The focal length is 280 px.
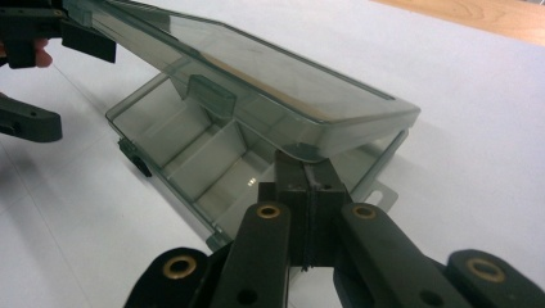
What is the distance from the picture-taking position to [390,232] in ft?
0.208

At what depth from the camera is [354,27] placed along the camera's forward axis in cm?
30.4

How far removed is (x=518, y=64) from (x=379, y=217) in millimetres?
268

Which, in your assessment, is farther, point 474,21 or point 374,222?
point 474,21

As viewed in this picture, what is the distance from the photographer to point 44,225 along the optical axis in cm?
23.0

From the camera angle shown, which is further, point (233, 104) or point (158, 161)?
point (158, 161)

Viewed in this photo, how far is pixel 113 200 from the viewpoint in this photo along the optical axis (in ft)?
0.761

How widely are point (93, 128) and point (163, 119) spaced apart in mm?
120

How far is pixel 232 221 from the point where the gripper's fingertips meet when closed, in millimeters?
64

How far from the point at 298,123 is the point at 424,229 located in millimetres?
139

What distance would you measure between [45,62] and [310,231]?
259 mm

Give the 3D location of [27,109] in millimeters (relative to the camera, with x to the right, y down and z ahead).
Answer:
(-143, -26, 163)

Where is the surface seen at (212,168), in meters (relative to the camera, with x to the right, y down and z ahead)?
(-0.045, 0.011, 0.211)

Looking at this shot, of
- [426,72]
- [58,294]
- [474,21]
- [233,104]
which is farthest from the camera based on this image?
[474,21]

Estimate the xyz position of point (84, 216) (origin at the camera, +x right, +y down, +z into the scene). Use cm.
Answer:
(-15.5, 5.2, 22.9)

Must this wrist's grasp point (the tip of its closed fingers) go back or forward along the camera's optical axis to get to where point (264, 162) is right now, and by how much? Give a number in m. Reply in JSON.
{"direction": "forward", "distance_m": 0.114}

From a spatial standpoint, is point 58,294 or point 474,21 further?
point 474,21

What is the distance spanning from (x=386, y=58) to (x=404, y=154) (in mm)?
111

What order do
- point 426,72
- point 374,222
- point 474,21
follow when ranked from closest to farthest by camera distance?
point 374,222 → point 426,72 → point 474,21

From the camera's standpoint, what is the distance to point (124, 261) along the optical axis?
0.661ft

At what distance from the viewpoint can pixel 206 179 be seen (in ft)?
0.695

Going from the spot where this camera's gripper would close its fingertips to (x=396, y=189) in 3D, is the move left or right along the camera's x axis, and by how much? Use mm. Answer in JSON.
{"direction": "right", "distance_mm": 79}

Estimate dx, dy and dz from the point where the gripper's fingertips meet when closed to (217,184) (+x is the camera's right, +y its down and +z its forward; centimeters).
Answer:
(-5.2, 1.8, 11.0)

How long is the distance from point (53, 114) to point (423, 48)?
30.6 centimetres

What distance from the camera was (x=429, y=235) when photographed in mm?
177

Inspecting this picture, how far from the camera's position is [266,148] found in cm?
22.0

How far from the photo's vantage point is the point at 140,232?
212 mm
